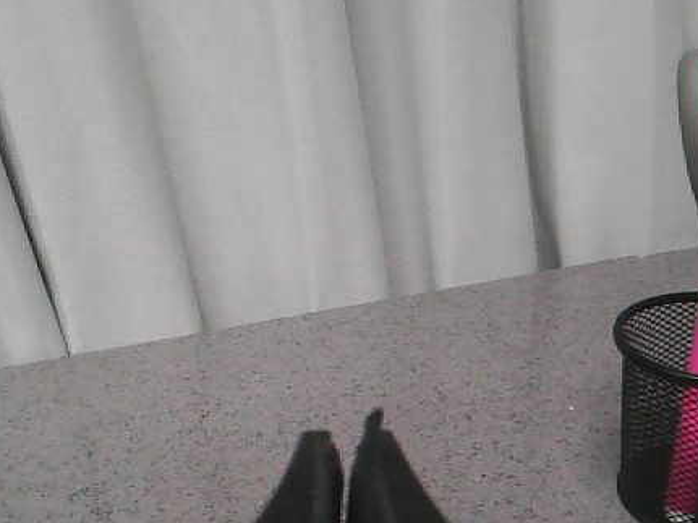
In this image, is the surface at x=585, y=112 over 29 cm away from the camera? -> yes
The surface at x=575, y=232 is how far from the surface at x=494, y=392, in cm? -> 22.1 cm
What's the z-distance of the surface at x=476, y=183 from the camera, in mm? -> 651 mm
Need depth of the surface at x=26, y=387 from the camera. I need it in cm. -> 59.5 cm
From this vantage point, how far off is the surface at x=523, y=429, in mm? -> 488 mm
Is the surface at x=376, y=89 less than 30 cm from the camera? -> no
